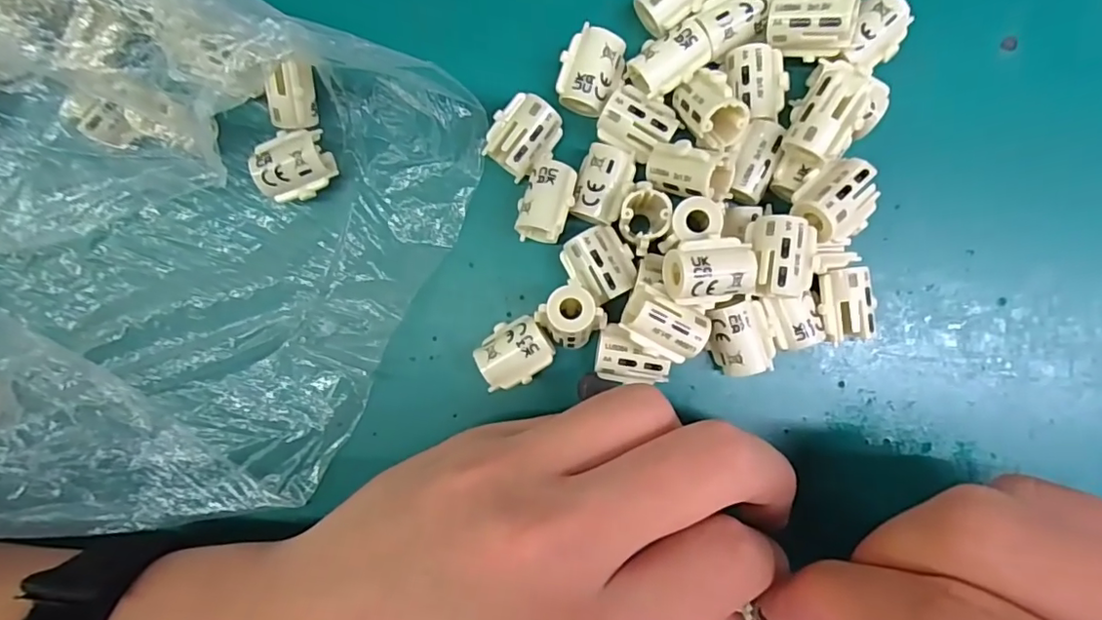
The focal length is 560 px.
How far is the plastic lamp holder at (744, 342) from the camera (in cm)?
16.9
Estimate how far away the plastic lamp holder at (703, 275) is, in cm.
15.5
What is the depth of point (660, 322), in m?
0.151
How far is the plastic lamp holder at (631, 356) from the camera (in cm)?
17.1
